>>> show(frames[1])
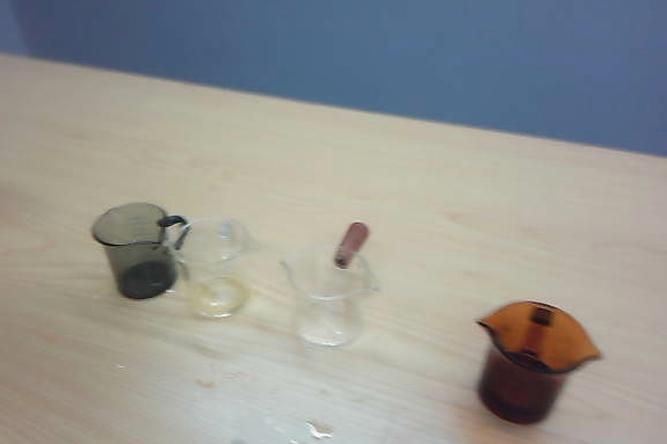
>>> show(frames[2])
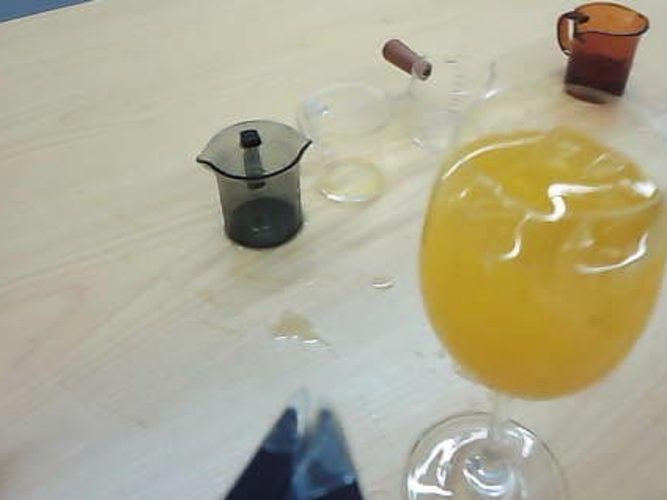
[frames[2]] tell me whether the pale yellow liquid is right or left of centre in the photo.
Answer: Right
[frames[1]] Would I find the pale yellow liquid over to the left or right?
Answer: Left
